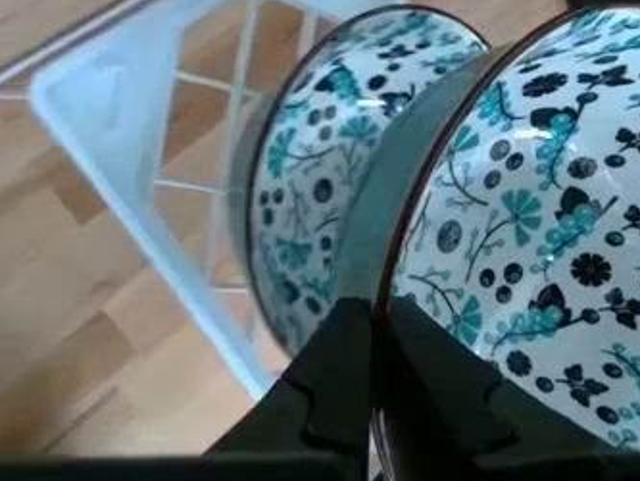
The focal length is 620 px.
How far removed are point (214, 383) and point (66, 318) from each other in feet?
0.360

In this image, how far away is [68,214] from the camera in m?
0.330

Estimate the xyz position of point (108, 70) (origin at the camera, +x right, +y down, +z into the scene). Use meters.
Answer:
(-0.067, -0.053, 0.192)

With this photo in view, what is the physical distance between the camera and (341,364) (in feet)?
0.256

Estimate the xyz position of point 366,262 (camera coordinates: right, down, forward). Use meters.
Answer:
(0.008, 0.004, 0.106)

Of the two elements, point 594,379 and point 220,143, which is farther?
point 220,143

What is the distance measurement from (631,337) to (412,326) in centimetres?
10.1

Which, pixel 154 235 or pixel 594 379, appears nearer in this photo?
pixel 594 379

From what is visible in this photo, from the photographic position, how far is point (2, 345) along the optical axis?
323mm

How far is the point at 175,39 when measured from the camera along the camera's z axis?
20.4 cm

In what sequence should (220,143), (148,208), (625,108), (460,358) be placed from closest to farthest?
(460,358)
(625,108)
(148,208)
(220,143)

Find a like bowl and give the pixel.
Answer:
(318, 185)

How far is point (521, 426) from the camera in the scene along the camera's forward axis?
0.063 metres

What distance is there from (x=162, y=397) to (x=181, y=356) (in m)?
0.027

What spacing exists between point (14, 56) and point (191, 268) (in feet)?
0.544

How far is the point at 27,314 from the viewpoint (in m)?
0.328

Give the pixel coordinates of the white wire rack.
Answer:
[125,87]

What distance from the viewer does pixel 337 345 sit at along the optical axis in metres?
0.085

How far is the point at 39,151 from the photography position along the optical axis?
0.315 metres
